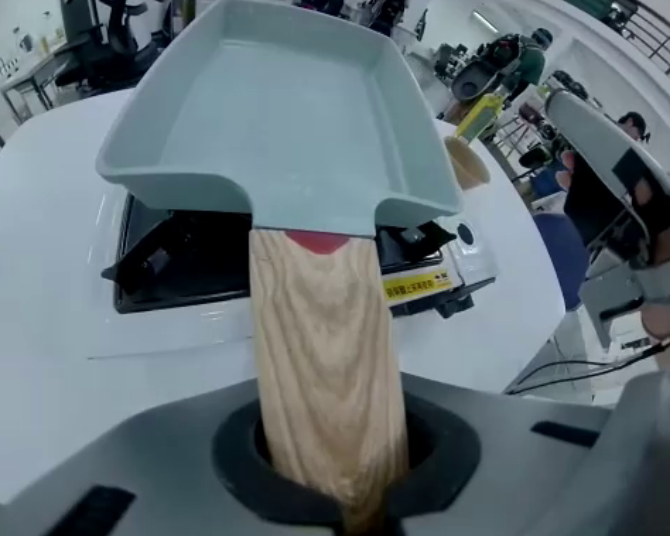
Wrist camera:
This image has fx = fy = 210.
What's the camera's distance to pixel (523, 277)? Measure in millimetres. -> Depth: 345 millimetres.
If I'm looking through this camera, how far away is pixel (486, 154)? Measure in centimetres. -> Looks like 49.9 centimetres.
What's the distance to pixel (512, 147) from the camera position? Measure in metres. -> The camera is 2.624 metres from pixel (512, 147).
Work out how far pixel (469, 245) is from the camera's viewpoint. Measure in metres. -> Approximately 0.175 metres.
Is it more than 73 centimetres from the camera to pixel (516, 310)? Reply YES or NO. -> NO
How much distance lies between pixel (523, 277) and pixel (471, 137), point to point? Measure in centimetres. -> roughly 34.7 centimetres
